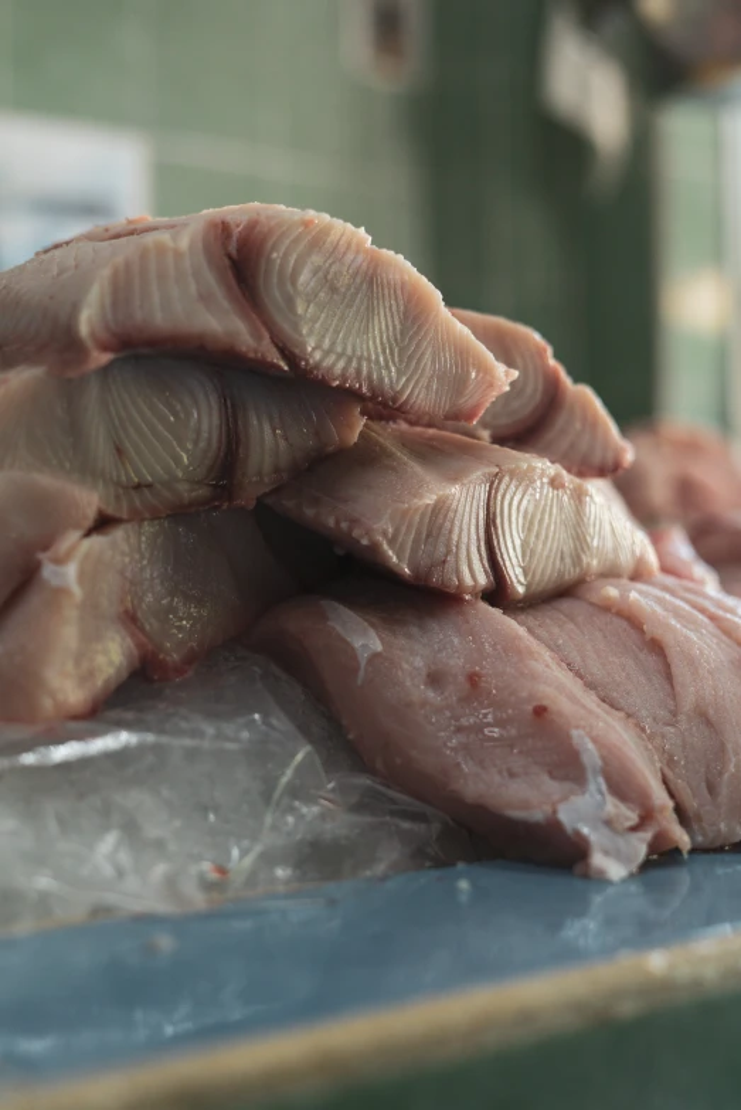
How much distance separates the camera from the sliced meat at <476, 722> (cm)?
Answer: 70.0 centimeters
